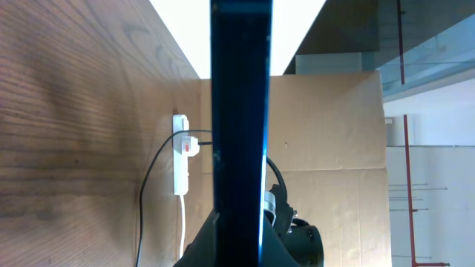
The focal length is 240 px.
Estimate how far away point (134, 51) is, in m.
0.40
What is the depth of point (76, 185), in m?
0.26
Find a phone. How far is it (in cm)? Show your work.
Pixel: (241, 133)
Edges: (212, 133), (264, 133)
Span in the image = 264 - 212 = 52 px
Actual span ~ 1.1 cm
Distance = focal length * actual span / span in the image = 240 * 1.1 / 52 = 5.1 cm
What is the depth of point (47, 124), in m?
0.22
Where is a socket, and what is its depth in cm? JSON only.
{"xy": [180, 160], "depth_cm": 61.5}
